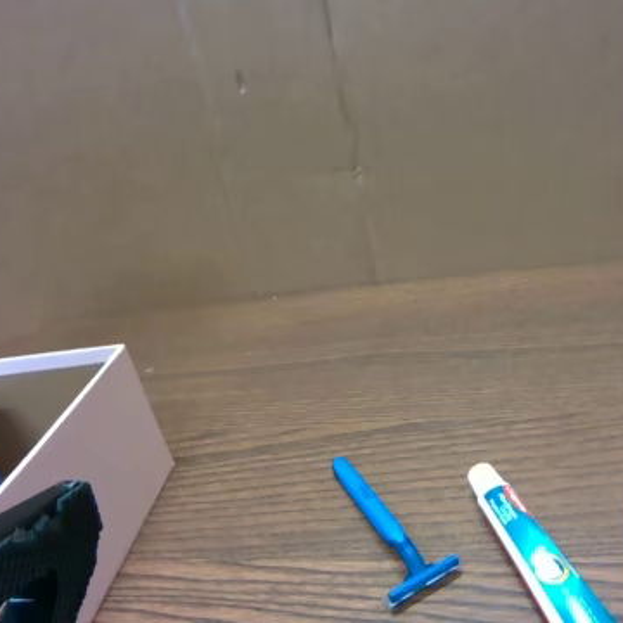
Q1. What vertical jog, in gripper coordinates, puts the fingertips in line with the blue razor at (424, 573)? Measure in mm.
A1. Down: 168 millimetres.

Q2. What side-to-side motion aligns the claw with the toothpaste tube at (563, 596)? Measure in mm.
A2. Right: 92 millimetres.

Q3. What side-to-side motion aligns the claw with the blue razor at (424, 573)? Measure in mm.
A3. Right: 34 millimetres.

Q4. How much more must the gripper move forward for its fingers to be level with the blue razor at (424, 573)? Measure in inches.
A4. Approx. 5.1 inches.

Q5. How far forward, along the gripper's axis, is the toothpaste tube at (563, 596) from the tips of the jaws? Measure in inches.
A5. Approx. 4.1 inches.

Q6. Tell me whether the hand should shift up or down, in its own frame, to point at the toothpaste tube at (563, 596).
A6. Down.

